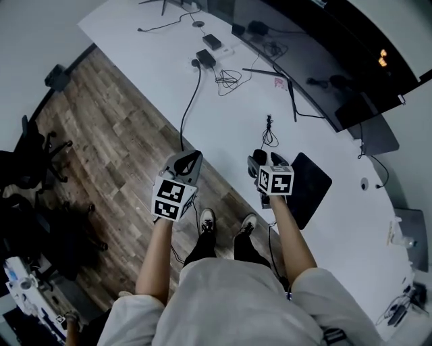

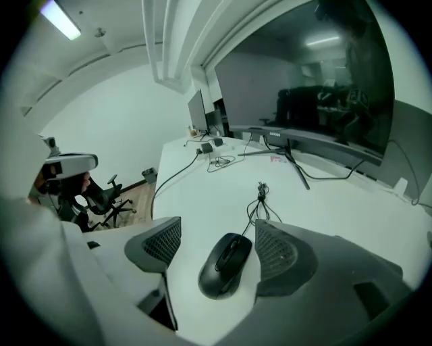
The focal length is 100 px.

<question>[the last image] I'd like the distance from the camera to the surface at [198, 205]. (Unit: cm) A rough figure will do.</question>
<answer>~27 centimetres.</answer>
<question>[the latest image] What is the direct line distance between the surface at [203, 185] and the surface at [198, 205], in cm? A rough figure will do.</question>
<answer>~9 centimetres.</answer>
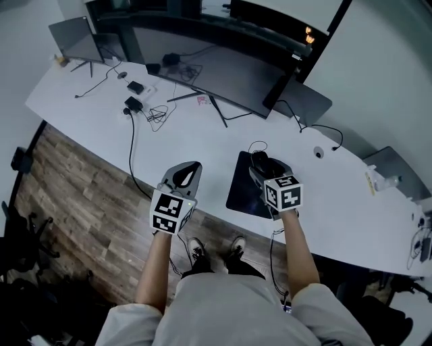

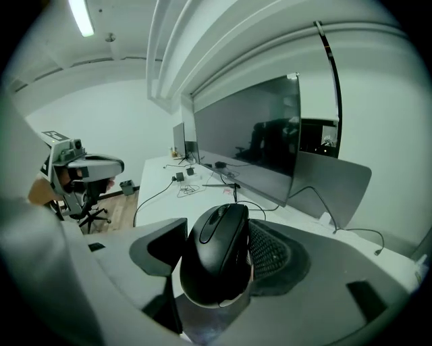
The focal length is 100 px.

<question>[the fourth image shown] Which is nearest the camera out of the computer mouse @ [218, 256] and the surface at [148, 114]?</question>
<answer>The computer mouse @ [218, 256].</answer>
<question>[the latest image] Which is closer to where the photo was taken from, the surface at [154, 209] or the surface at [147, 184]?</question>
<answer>The surface at [154, 209].</answer>
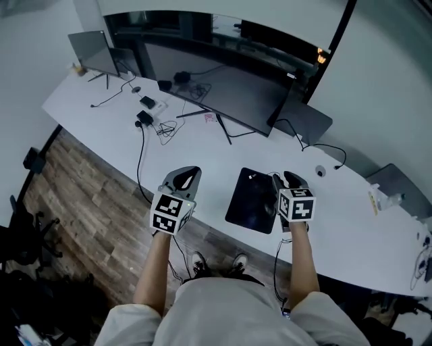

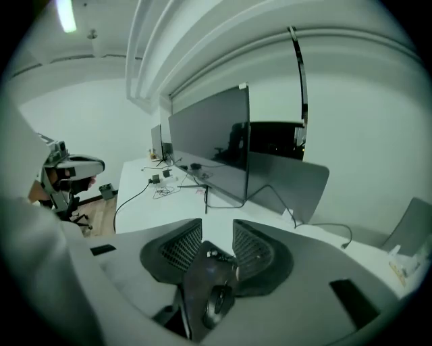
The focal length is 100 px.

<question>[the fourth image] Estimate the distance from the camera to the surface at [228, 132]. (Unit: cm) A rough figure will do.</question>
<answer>~40 centimetres.</answer>
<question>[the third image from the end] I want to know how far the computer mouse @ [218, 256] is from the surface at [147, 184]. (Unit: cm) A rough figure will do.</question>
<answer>~85 centimetres.</answer>
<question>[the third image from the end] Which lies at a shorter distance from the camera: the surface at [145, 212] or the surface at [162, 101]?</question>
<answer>The surface at [145, 212].</answer>
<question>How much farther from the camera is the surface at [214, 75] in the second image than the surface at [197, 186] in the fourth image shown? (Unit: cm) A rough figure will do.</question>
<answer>40 centimetres.</answer>
